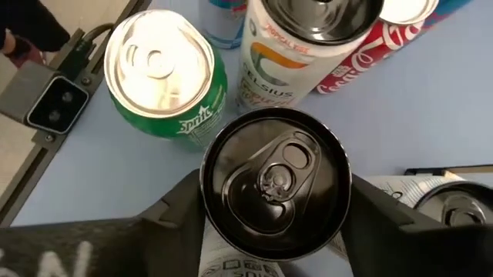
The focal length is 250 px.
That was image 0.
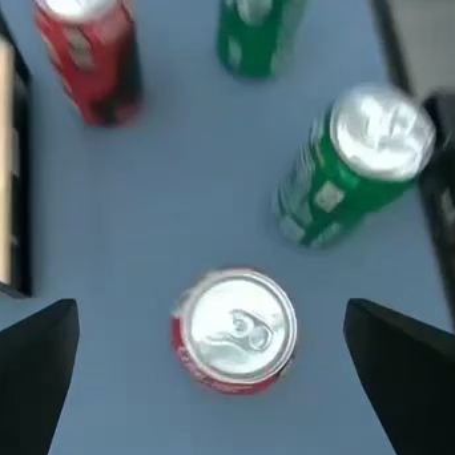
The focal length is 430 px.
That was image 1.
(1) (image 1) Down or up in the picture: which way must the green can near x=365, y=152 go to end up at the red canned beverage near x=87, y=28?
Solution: Up
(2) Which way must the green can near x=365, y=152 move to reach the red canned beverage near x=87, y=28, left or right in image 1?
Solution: Left
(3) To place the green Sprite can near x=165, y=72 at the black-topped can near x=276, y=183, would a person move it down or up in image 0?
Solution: Down
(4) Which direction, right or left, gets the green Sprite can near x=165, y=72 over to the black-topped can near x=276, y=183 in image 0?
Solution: Right
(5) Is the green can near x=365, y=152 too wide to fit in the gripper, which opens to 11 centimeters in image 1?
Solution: No
